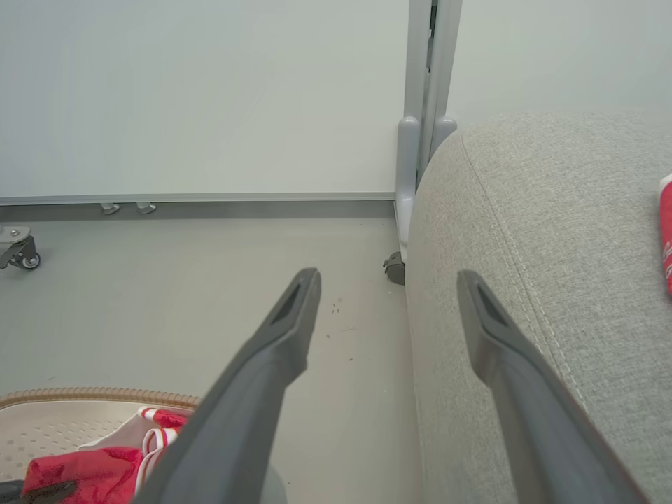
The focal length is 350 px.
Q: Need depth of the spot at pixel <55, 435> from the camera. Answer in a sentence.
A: Seen from the camera, the spot at pixel <55, 435> lies at a depth of 38.6 centimeters.
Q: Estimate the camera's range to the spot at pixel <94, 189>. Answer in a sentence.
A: The spot at pixel <94, 189> sits 76.3 centimeters from the camera.
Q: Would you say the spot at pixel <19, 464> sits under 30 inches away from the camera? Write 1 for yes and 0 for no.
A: 1
